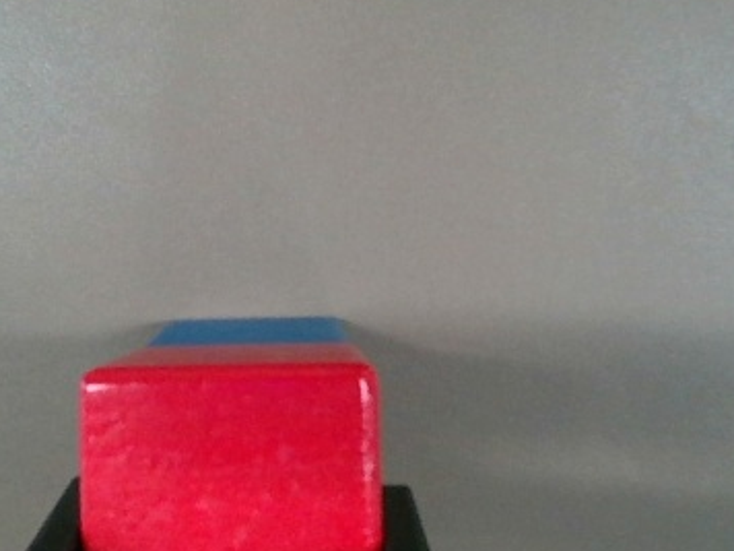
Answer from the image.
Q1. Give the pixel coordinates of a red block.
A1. (234, 506)

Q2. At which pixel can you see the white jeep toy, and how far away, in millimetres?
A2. not in view

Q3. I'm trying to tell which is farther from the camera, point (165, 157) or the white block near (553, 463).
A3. no white block in view

